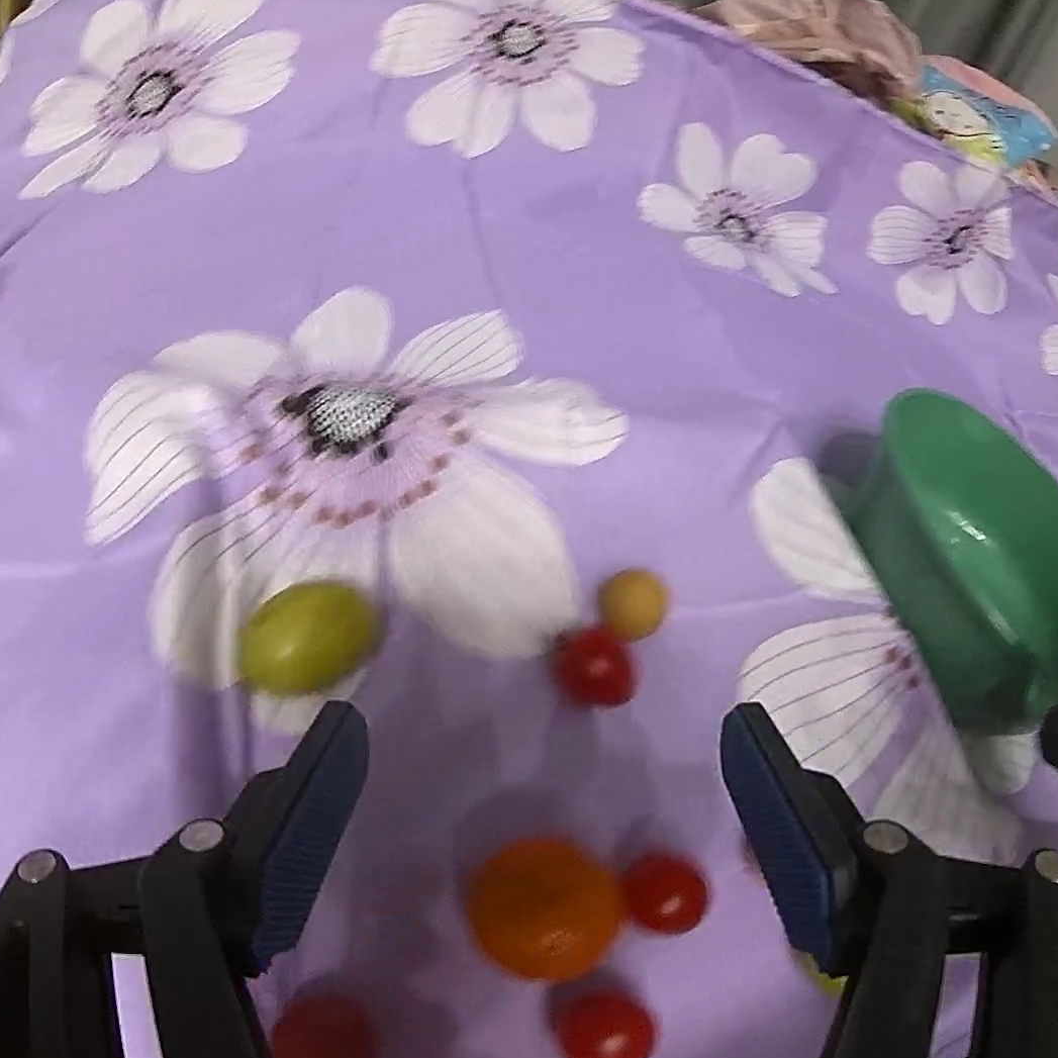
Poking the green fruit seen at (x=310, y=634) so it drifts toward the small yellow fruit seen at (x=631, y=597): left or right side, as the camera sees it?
left
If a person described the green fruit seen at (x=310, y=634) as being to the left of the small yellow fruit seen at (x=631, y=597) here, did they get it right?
yes
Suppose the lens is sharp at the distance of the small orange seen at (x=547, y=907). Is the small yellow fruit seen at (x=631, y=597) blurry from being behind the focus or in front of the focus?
behind the focus
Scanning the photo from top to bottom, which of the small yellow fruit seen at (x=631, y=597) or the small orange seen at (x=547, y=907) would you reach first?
the small yellow fruit
